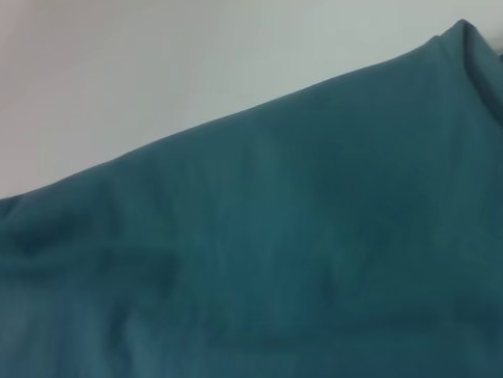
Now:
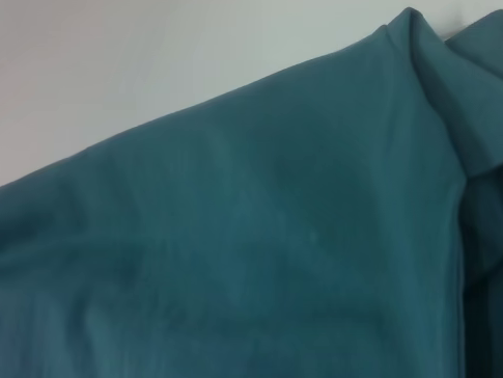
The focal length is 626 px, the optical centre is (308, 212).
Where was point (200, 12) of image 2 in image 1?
[239, 20]
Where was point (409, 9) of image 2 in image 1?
[462, 22]
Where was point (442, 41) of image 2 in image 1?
[497, 55]
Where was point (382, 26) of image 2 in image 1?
[434, 37]
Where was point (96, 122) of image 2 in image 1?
[132, 127]
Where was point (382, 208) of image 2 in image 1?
[435, 226]
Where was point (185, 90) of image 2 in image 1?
[223, 99]
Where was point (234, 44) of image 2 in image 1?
[275, 53]
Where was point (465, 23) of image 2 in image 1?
out of view
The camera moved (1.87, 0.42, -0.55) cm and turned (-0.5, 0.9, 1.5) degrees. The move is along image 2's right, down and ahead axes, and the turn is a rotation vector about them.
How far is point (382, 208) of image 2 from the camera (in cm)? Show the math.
In image 1: (435, 226)
Lens distortion: small
With the camera's turn undone = (435, 226) rotated by (0.5, -0.9, -1.5) degrees = (425, 217)
Shift in x = 425 - 382 = 43 px
Pixels from centre = 425 - 308 = 117 px
Depth = (focal length * move right - pixels from centre * move ahead) / shift = (626 * 1.87 - 117 * (-0.55)) / 43 = (1170.62 - (-64.35)) / 43 = 1234.97 / 43 = 28.7 cm
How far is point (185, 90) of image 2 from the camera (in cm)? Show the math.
In image 1: (223, 99)
Lens distortion: small
With the camera's turn undone = (223, 99) rotated by (0.5, -0.9, -1.5) degrees = (210, 95)
Shift in x = 210 - 185 = 25 px
Pixels from centre = 210 - 308 = -98 px
Depth = (focal length * move right - pixels from centre * move ahead) / shift = (626 * 1.87 - (-98) * (-0.55)) / 25 = (1170.62 - 53.9) / 25 = 1116.72 / 25 = 44.7 cm
